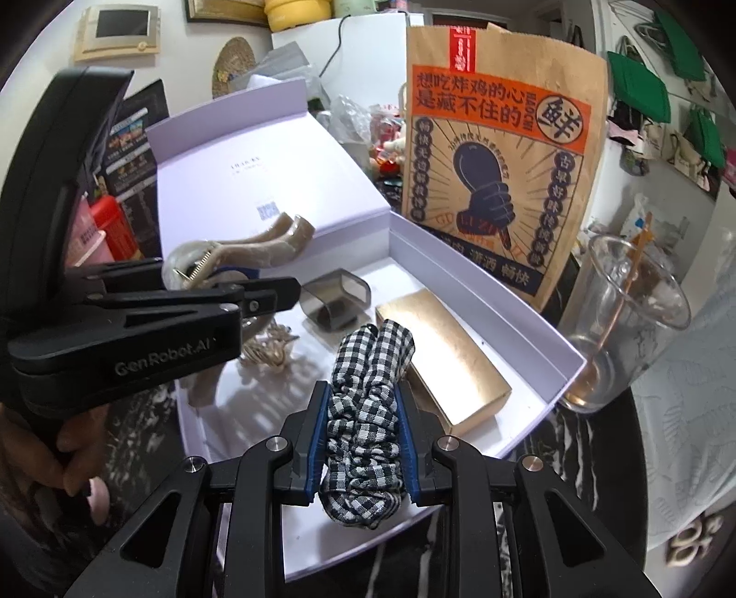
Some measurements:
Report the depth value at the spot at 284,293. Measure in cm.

14.6 cm from the camera.

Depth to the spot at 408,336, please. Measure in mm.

Around 138 mm.

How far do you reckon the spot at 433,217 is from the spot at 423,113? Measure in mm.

Close to 96 mm.

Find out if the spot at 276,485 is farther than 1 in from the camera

yes

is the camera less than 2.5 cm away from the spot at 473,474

no

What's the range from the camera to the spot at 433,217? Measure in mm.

Its depth is about 241 mm.

